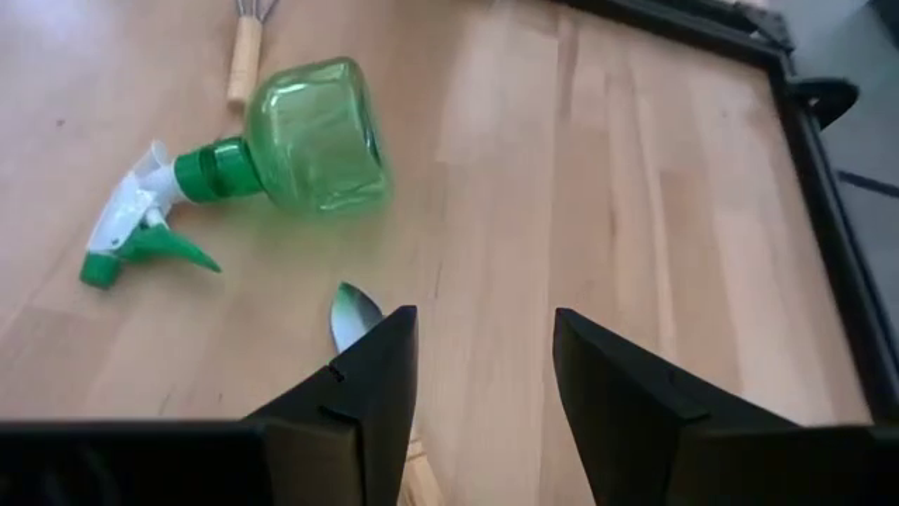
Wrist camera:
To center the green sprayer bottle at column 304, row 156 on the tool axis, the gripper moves 8.7 centimetres to the left and 1.8 centimetres up.
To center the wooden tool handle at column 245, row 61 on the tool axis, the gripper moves 15.7 centimetres to the left and 6.9 centimetres up.
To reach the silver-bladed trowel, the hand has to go left.
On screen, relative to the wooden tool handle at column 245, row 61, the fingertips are lower.
